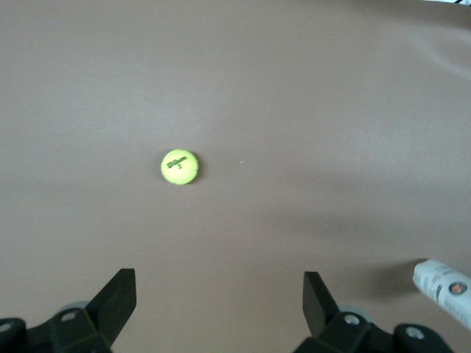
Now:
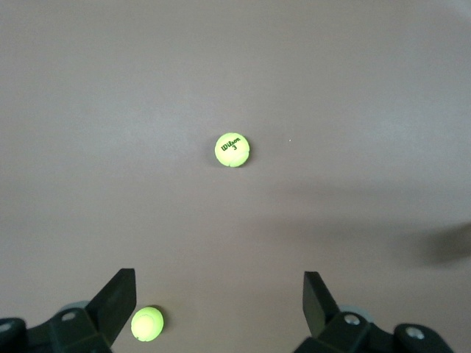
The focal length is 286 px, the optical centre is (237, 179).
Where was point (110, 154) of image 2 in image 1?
[57, 156]
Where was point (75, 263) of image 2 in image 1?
[12, 263]
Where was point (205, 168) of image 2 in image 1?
[153, 180]
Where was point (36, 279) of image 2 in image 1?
out of view
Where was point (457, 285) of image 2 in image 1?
[391, 320]
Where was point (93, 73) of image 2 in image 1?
[44, 71]
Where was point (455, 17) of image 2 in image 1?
[416, 56]
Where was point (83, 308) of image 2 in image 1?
on the gripper
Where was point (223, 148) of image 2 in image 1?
[168, 165]
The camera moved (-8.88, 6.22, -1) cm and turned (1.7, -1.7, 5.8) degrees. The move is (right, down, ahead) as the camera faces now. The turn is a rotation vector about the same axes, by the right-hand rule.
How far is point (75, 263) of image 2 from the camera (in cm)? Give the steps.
In image 1: (12, 263)
Lens distortion: small
With the camera's turn undone = (12, 263) rotated by (-1.7, 1.7, -5.8) degrees = (33, 292)
Shift in x = 33 - 75 = -42 px
Pixels from centre = 33 - 237 = -204 px
Depth = (focal length * move right - pixels from centre * move ahead) / shift = (286 * (-8.88) - (-204) * (-1)) / (-42) = (-2539.68 - 204) / (-42) = -2743.68 / (-42) = 65.3 cm
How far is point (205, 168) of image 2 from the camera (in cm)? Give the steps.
In image 1: (153, 180)
Lens distortion: small
With the camera's turn undone = (153, 180) rotated by (-1.7, 1.7, -5.8) degrees = (163, 196)
Shift in x = 163 - 205 = -42 px
Pixels from centre = 163 - 237 = -74 px
Depth = (focal length * move right - pixels from centre * move ahead) / shift = (286 * (-8.88) - (-74) * (-1)) / (-42) = (-2539.68 - 74) / (-42) = -2613.68 / (-42) = 62.2 cm
